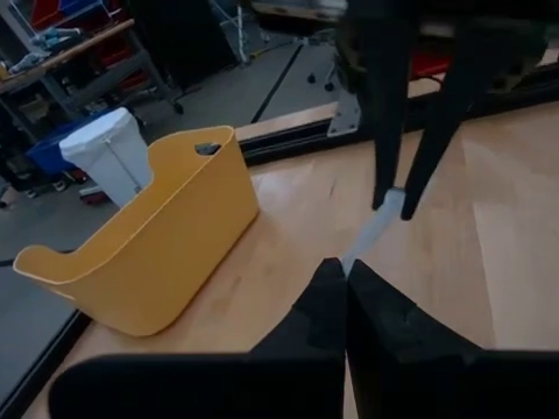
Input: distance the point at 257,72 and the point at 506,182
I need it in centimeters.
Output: 389 cm
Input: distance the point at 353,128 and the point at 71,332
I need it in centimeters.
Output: 48 cm
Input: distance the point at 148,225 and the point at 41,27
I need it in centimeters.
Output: 500 cm
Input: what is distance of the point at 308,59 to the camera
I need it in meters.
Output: 3.70 m
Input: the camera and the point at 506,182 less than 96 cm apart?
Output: yes
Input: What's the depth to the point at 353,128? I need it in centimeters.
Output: 58 cm
